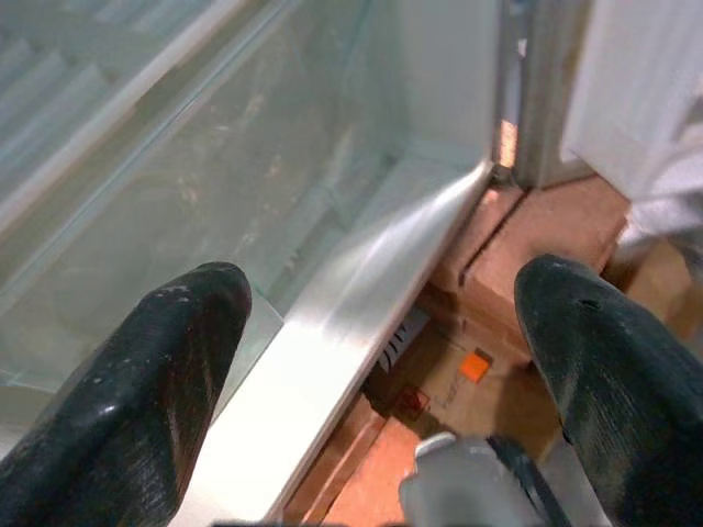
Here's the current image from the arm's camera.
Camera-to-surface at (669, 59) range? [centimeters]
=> 25.4 cm
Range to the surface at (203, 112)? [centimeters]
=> 25.1 cm
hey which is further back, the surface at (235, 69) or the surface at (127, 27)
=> the surface at (235, 69)
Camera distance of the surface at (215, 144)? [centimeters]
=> 27.3 cm
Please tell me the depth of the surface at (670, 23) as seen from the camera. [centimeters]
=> 24.2 cm
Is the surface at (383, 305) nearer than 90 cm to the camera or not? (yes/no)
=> yes
